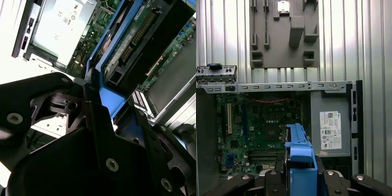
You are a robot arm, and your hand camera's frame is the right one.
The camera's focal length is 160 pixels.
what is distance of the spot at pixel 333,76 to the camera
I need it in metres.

about 0.495 m

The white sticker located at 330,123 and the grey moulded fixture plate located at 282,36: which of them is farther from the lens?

the grey moulded fixture plate

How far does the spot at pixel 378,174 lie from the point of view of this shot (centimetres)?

about 50.0 cm

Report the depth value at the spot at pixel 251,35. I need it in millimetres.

about 470 mm

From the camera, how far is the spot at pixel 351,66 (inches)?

about 19.6 in

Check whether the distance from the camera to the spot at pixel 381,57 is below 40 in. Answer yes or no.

yes

